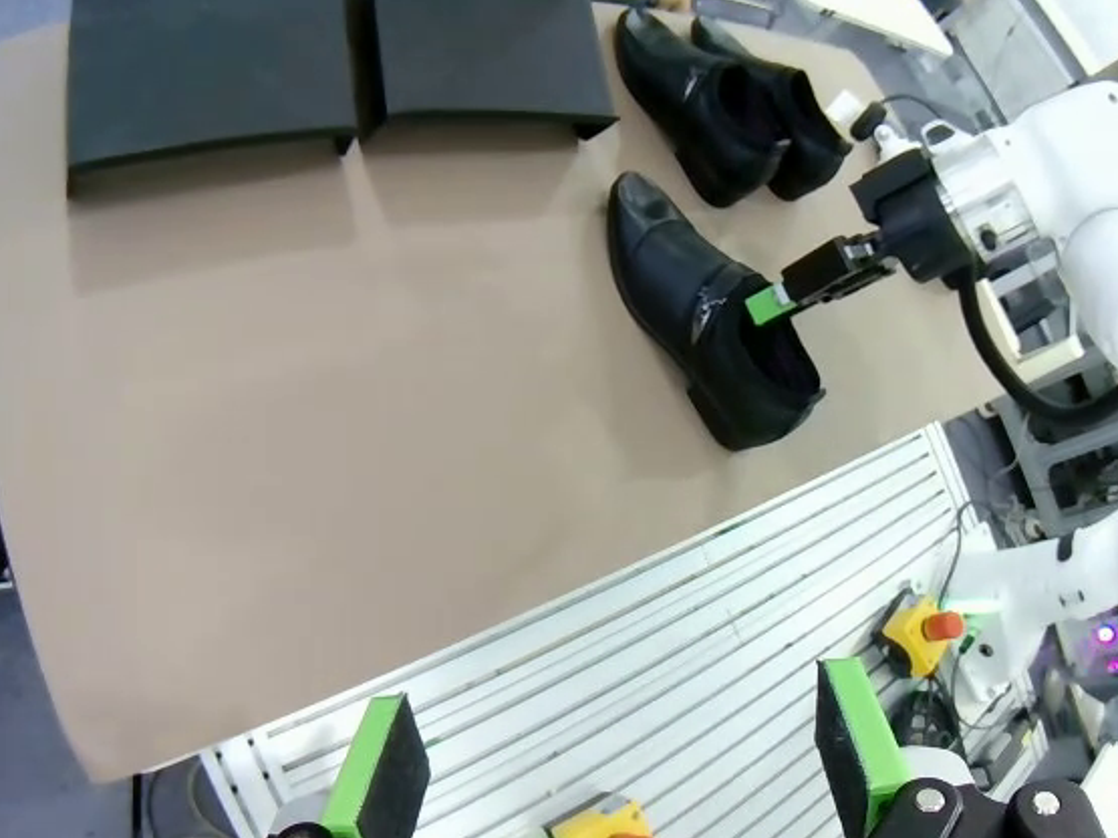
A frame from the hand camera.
is a 0.2 meters opening between the fingers wide enough for the shoe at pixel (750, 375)? Answer yes or no.

Yes.

Which way in the image, up or down, should the robot move the black loafer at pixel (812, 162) to put it at the shoe?

down

Camera stays still; the shoe moves. Right or left to be horizontally centred?

left

